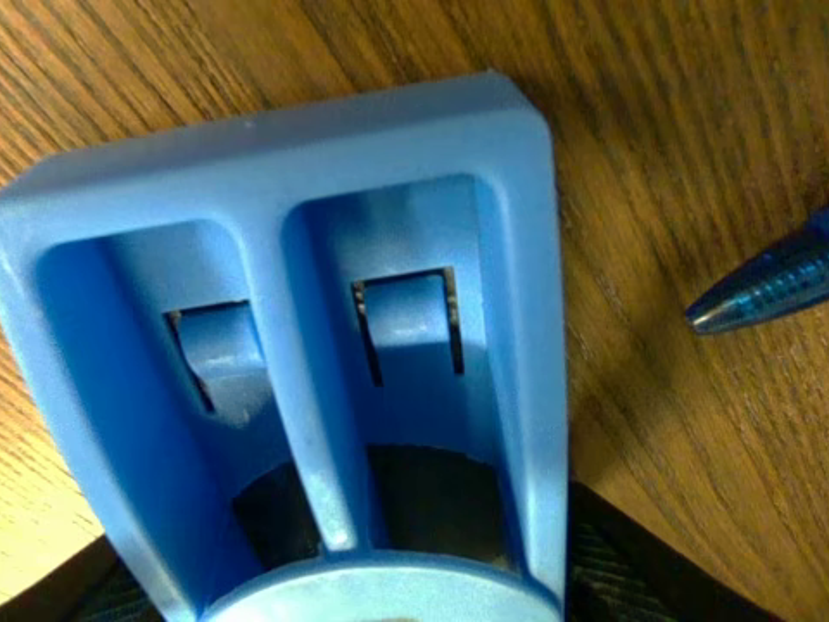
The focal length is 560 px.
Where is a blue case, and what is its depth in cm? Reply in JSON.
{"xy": [272, 275], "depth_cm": 5.1}
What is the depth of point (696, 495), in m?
0.10
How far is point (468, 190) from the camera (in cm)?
5.8
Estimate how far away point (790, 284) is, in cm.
6.7
